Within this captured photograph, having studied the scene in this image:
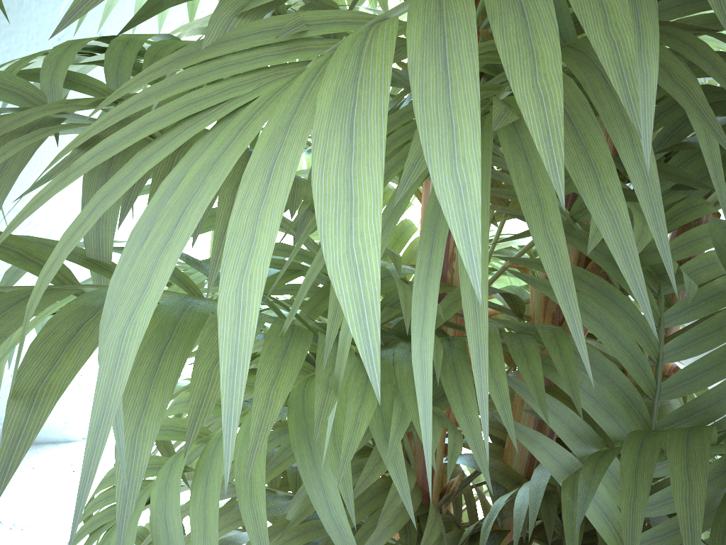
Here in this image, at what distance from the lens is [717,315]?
33 centimetres

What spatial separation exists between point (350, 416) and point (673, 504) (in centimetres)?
18

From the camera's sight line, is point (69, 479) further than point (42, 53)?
Yes

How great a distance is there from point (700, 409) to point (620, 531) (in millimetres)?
72

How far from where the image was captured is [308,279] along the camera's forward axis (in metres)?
0.23

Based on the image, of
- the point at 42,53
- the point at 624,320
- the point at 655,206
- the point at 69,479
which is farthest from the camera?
the point at 69,479

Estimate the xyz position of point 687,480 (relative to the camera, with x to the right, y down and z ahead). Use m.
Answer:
(0.11, 0.07, 0.22)

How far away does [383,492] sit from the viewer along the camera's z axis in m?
0.39

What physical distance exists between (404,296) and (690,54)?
0.13 meters

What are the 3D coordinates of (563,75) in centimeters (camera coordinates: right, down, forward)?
(7, -7, 21)

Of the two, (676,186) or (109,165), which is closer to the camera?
(109,165)

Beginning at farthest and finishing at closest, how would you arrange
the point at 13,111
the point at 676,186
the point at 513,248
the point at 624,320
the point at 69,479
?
the point at 69,479
the point at 513,248
the point at 676,186
the point at 624,320
the point at 13,111

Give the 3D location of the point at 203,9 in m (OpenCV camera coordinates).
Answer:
(-0.29, -0.48, 1.14)

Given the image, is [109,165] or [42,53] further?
[42,53]

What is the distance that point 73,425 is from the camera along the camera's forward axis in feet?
6.69

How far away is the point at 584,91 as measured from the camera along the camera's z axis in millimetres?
346

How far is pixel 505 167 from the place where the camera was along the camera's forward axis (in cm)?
35

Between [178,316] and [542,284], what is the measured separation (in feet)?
0.62

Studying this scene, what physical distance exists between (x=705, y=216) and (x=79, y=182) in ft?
4.15

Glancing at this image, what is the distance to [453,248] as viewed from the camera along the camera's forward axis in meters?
0.37

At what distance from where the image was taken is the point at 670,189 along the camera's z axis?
0.36 m

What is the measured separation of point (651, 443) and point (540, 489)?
60 mm

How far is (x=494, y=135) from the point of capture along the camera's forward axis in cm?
28
